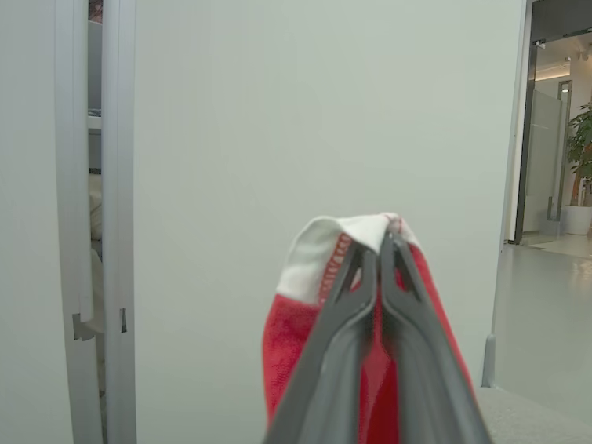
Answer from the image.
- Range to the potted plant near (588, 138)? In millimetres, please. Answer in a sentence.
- Relative to the camera, the potted plant near (588, 138) sits at a depth of 3492 millimetres.
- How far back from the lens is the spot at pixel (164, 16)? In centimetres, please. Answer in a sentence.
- From the lens, the spot at pixel (164, 16) is about 54.8 centimetres away.
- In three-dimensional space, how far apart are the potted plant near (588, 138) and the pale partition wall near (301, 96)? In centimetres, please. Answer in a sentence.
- The segment joining the potted plant near (588, 138) and the pale partition wall near (301, 96) has a length of 417.4 centimetres.
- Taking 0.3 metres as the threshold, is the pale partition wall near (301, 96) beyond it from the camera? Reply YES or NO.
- YES
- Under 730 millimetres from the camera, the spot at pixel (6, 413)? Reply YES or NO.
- YES
